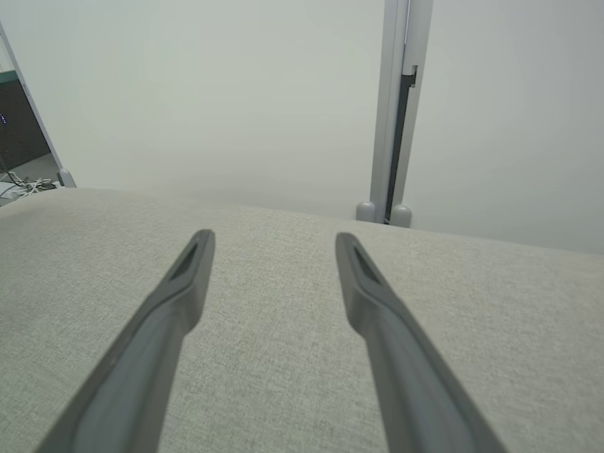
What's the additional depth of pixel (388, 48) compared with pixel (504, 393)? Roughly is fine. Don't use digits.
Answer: twelve inches
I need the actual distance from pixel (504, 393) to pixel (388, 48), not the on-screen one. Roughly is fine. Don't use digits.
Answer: twenty inches
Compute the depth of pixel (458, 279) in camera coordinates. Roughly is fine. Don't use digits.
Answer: eleven inches
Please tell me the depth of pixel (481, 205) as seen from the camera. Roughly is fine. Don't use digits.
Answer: twenty-three inches
